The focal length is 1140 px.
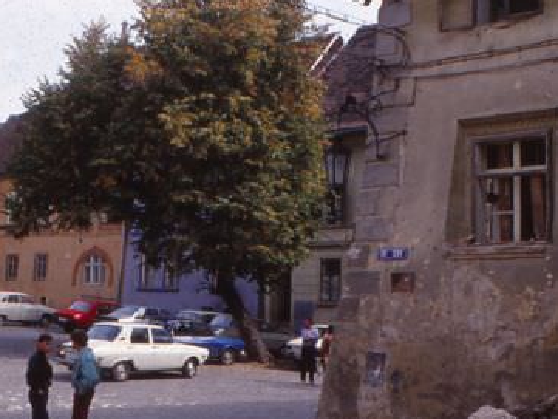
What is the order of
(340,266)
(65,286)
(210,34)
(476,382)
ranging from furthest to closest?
1. (65,286)
2. (340,266)
3. (210,34)
4. (476,382)

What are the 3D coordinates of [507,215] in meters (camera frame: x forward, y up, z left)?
(13.76, -0.08, -2.75)

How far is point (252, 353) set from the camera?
3626 centimetres

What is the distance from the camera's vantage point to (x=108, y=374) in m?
28.4

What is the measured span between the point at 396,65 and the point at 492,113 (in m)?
1.67

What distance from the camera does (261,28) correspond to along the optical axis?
107ft

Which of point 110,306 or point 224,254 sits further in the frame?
point 110,306

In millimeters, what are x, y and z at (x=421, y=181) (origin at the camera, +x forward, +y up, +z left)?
(14425, 351, -1795)

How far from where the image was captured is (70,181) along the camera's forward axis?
33864 millimetres

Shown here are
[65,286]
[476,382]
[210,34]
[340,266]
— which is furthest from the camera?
[65,286]

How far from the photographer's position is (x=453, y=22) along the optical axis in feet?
47.0

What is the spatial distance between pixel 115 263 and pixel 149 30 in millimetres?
23344

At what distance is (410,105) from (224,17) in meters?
18.7

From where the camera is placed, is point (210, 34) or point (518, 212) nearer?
point (518, 212)

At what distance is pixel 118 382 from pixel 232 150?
24.9ft

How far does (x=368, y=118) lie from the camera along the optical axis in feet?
49.0

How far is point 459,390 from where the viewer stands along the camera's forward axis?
13.6m

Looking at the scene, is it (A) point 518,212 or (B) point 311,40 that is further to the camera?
(B) point 311,40

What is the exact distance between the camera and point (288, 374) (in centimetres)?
3267

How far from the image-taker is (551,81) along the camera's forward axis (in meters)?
13.2

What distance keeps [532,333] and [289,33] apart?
22100 mm

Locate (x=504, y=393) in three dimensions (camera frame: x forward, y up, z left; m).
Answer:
(13.08, -2.11, -2.58)

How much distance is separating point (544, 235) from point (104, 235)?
1694 inches
